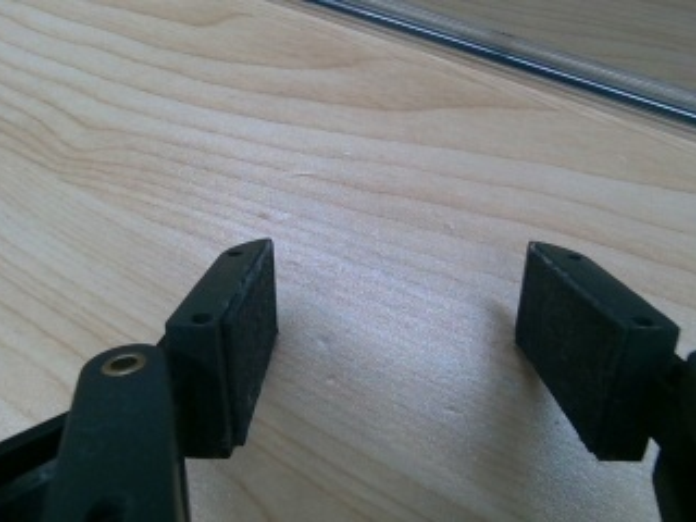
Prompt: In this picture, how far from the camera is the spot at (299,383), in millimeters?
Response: 100 millimeters

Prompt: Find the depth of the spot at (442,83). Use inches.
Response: 5.7 inches

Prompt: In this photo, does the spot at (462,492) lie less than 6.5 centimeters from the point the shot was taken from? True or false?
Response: false

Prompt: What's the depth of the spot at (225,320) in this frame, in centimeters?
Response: 6.7 centimeters

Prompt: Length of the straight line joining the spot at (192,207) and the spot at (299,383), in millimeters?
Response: 55 millimeters

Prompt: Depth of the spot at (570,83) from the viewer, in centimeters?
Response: 14.4 centimeters

